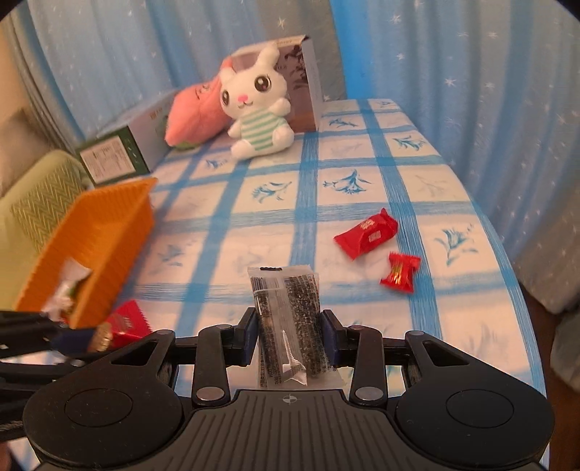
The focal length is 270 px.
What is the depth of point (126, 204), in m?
0.384
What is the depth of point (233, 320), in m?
0.262
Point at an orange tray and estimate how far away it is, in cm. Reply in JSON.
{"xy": [103, 231], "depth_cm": 41.1}
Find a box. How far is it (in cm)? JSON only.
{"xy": [297, 62], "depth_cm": 38.8}
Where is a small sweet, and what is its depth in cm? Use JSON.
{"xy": [379, 228], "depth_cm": 27.0}
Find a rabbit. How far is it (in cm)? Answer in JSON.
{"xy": [252, 97], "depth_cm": 38.0}
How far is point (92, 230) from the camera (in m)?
0.413
